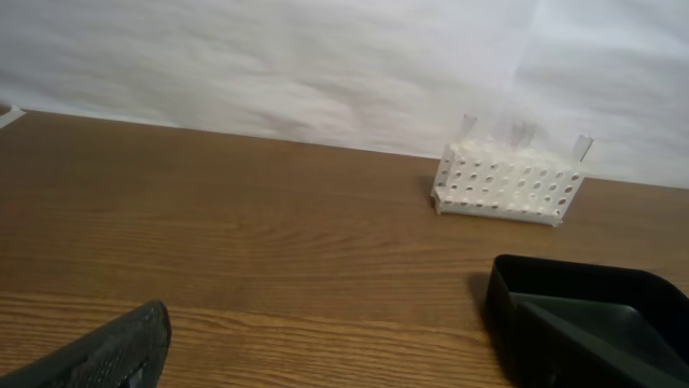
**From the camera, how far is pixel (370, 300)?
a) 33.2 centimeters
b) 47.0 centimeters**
a)

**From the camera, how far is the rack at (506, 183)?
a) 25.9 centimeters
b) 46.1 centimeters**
b)

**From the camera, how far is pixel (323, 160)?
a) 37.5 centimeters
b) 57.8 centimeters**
b)

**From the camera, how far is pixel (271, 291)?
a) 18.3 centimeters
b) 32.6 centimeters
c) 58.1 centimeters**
b)

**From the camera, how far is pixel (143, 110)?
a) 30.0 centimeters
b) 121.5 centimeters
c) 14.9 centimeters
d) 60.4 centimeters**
d)

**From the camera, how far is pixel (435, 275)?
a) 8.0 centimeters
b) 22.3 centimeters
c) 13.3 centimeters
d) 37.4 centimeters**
d)

